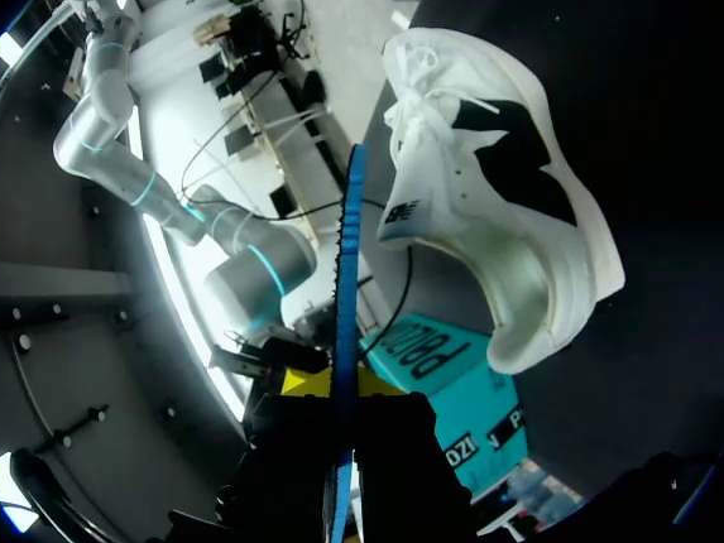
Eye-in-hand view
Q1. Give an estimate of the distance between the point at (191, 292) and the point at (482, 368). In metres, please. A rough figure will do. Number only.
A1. 3.46

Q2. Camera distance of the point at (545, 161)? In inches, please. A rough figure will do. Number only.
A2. 5

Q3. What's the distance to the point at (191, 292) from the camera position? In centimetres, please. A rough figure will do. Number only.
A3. 289

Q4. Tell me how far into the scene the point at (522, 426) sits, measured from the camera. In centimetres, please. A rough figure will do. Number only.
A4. 35

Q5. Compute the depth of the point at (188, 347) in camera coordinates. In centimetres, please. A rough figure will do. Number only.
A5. 239

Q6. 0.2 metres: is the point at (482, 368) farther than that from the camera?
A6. yes

